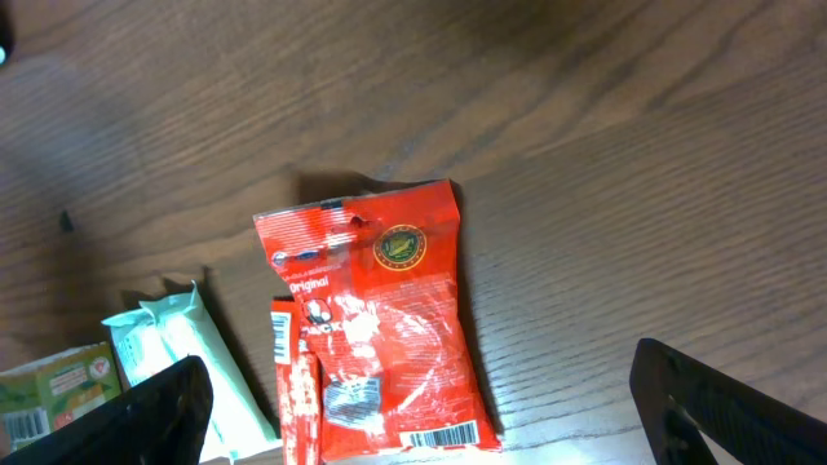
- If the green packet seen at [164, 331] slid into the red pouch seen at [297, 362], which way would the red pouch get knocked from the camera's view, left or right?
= right
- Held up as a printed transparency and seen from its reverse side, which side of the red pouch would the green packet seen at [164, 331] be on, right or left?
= right
